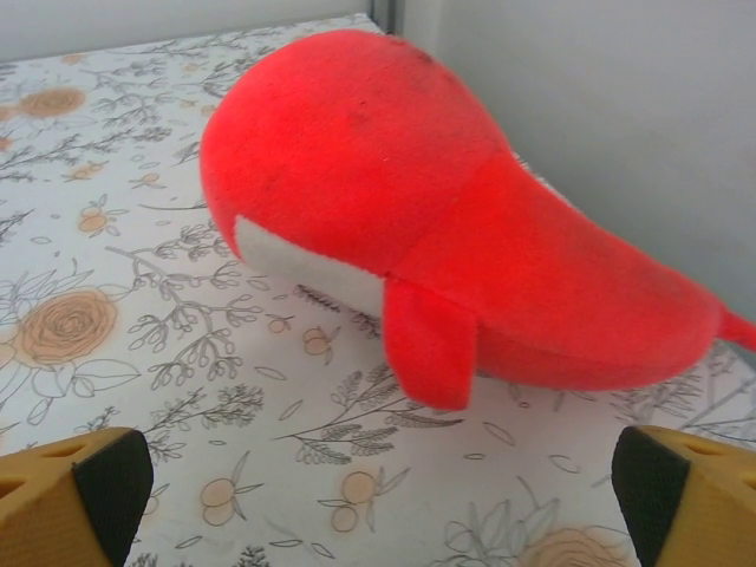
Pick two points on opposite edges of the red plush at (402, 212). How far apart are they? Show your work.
True size ≈ 17.1 cm
Opposite edges: (242, 78), (611, 388)
Size in the image = √((611 − 242)² + (388 − 78)²) = 482 px
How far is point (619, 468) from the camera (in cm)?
9.3
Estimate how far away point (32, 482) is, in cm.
7.0
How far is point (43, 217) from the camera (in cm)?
24.2
